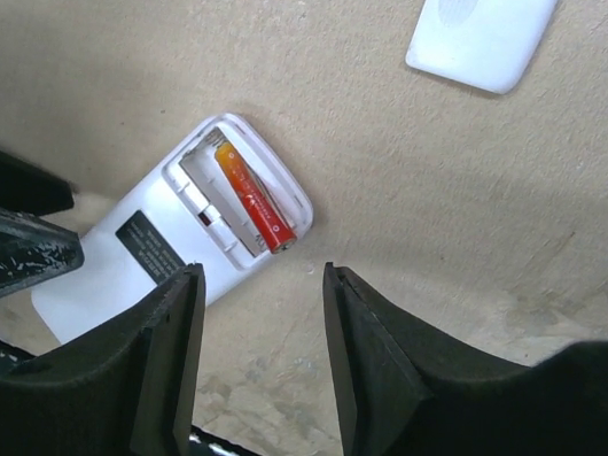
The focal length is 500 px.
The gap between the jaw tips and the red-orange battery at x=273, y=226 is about 0.03 m.
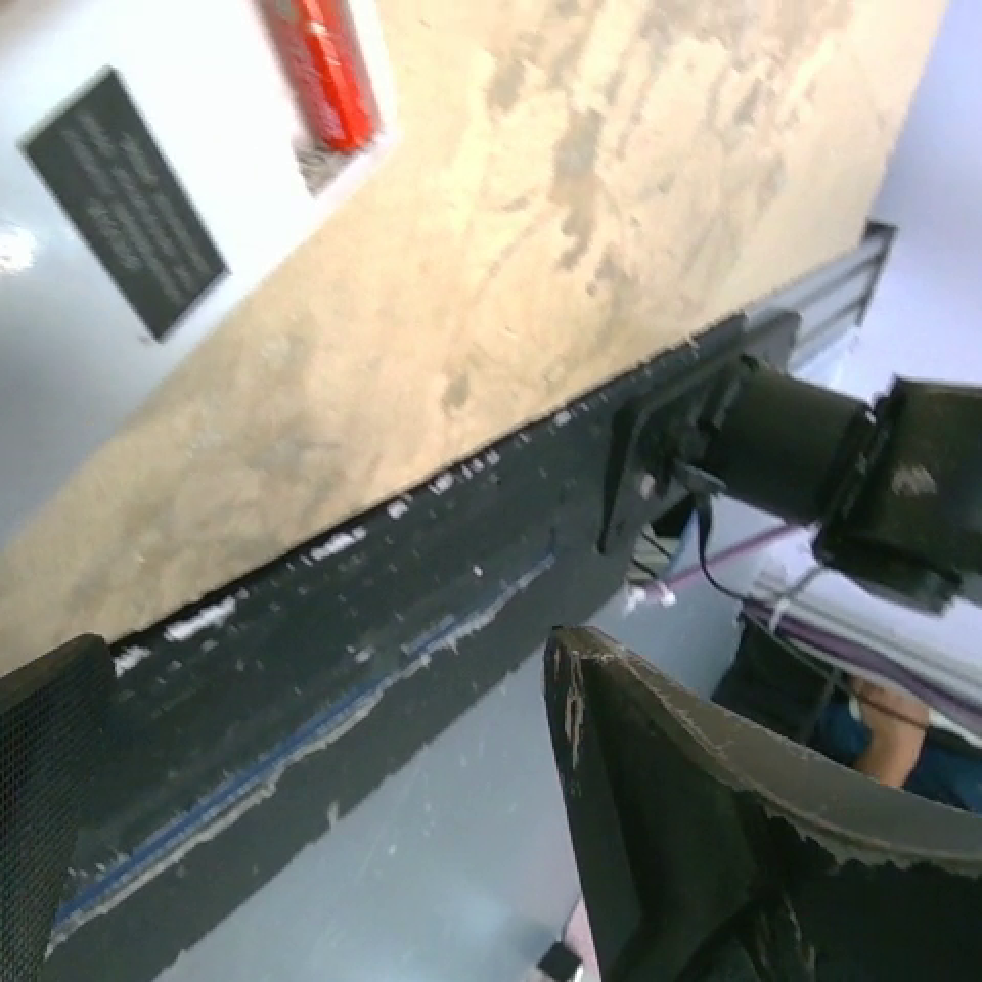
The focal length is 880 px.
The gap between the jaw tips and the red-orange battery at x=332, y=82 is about 0.09 m.
